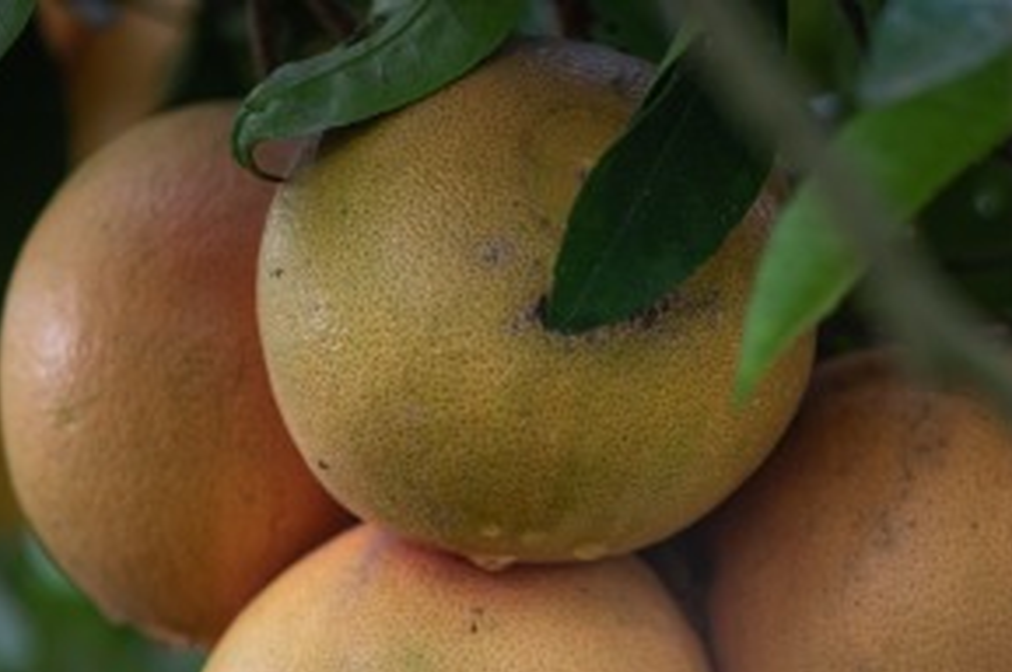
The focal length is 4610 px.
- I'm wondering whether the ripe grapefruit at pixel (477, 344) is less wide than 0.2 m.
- yes
